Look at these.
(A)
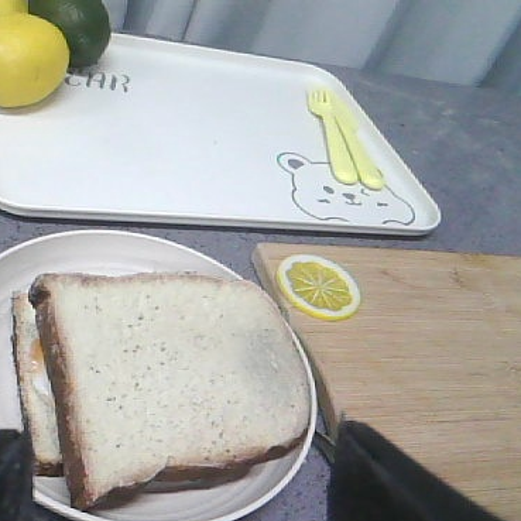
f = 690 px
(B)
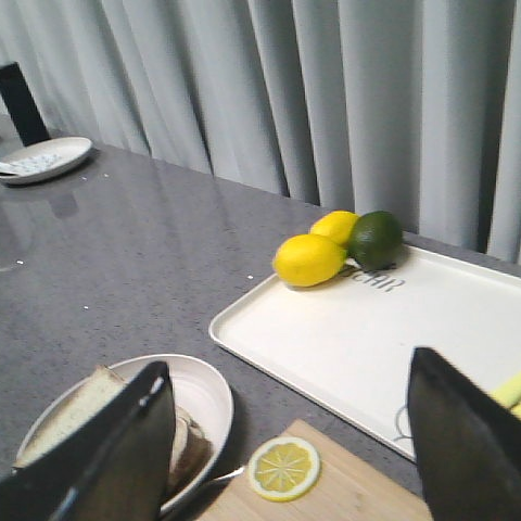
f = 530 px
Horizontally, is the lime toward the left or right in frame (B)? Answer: Right.
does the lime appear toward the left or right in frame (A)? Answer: Left.
